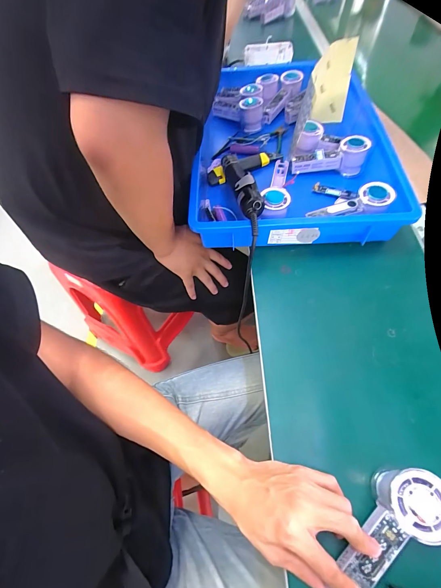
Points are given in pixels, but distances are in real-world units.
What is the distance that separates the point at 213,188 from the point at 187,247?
13.8 cm

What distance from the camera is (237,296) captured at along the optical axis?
0.684 meters

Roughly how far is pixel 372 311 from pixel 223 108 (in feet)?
2.042

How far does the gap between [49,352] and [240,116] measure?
661mm

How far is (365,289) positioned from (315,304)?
8.5 cm

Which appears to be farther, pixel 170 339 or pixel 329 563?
pixel 170 339

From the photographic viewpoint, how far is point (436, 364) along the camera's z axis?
383mm

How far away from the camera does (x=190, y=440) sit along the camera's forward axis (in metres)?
0.329

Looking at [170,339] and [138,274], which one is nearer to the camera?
[138,274]

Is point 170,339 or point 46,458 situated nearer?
point 46,458

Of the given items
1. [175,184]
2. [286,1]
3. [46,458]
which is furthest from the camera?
[286,1]

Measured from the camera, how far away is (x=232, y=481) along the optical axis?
305mm

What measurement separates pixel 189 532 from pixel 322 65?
0.897 m

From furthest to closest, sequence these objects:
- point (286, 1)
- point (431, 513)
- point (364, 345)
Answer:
point (286, 1), point (364, 345), point (431, 513)

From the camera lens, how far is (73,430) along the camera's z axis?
282 millimetres

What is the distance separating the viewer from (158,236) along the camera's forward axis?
46.0cm

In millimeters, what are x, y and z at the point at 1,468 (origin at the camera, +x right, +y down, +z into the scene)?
(-142, 113, 181)

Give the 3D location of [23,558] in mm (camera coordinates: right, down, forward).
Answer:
(-121, 163, 172)

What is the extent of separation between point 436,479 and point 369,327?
199 mm

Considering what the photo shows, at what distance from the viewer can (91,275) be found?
0.588 m

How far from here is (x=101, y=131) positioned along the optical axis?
27.9 centimetres

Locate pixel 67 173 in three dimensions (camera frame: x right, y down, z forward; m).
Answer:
(-0.219, -0.172, 0.399)

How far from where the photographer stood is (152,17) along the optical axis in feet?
0.839
